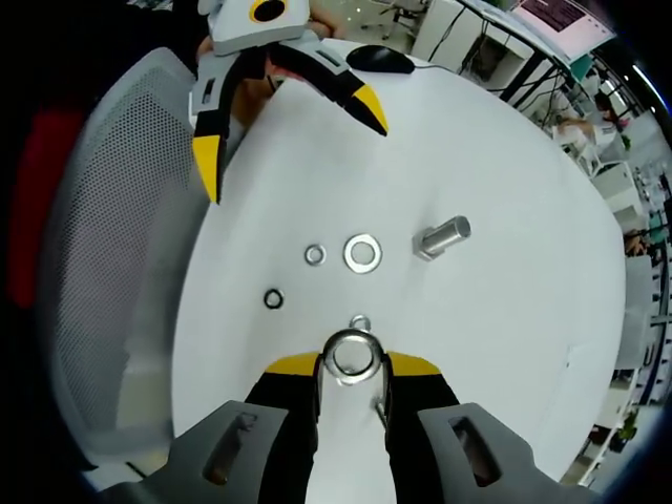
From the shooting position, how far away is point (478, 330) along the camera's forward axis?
20.2 cm

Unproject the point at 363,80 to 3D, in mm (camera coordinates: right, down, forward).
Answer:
(29, -253, 247)

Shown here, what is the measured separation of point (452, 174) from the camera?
22.9cm

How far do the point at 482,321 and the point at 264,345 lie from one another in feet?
0.746

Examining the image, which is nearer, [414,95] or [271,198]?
[271,198]

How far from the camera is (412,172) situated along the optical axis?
22.4 cm

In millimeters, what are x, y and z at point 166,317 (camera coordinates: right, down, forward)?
(-216, 75, 201)

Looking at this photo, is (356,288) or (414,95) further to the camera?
(414,95)

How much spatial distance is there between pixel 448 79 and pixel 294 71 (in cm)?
30.0

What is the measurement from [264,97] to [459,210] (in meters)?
0.289

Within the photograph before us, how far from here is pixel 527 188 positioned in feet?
0.798

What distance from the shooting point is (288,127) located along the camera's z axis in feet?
0.728

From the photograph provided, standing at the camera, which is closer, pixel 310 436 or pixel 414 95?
pixel 310 436

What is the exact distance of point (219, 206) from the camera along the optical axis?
20.1 centimetres

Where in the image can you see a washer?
(352, 356)

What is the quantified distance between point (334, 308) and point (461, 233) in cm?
12.3

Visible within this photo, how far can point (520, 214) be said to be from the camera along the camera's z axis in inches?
9.15

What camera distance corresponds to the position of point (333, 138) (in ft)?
0.733
